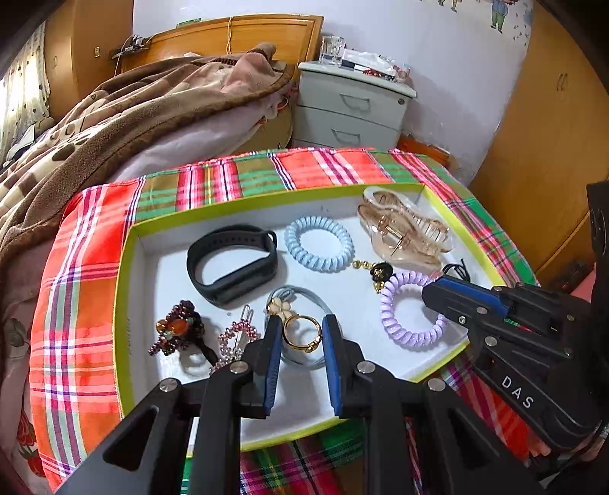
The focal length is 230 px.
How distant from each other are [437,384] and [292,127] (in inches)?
34.93

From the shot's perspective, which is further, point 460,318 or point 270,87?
point 270,87

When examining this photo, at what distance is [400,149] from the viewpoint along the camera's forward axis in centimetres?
90.2

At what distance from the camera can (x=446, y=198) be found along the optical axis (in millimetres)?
262

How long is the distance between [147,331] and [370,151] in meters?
0.34

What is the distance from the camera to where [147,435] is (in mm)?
46

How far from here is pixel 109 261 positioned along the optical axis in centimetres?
14.8

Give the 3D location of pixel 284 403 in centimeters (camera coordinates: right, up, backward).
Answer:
(-0.9, -7.9, -11.3)

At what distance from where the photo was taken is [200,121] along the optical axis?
1.258 feet

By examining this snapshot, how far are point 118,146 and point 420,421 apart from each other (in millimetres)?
495

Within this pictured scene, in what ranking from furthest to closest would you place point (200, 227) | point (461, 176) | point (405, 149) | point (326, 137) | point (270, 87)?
point (461, 176) → point (405, 149) → point (326, 137) → point (270, 87) → point (200, 227)

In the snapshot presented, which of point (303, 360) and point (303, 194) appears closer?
point (303, 360)

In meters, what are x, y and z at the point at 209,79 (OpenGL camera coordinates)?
(-0.347, 0.687, -0.635)

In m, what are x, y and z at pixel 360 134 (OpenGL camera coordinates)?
(0.210, 0.452, -0.727)

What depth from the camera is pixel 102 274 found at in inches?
5.56

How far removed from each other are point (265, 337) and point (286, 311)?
1.60 inches

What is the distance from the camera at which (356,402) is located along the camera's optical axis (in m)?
0.07

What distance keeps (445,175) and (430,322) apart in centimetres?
28.3

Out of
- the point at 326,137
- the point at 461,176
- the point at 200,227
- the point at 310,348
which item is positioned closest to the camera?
the point at 310,348

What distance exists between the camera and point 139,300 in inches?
5.09

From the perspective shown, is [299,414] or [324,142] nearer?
[299,414]

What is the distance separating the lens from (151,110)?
1.074 feet

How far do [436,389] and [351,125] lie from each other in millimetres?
843
